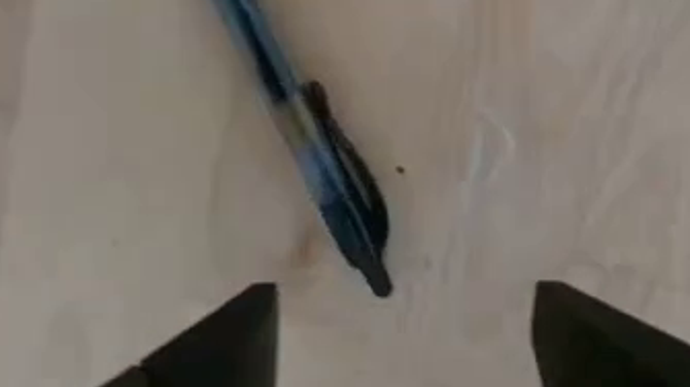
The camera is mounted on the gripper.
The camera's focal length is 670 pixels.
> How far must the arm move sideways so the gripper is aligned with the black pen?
left: 1.1 cm
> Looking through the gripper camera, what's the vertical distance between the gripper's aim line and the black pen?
up: 0.3 cm
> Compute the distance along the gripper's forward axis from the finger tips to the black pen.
4.9 cm
